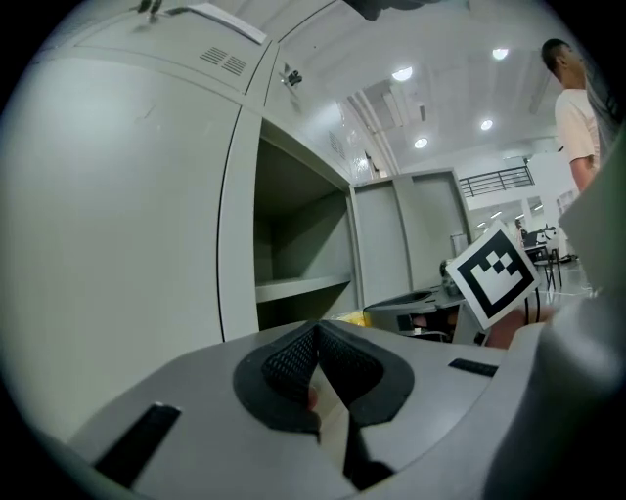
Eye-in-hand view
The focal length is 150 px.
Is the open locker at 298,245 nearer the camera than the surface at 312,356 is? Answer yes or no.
No

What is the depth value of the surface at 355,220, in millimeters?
322 mm

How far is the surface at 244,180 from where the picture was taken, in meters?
0.121 m

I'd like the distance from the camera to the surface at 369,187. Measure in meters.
0.317 m

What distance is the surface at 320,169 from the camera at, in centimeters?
25.6 cm

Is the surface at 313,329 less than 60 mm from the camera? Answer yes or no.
No

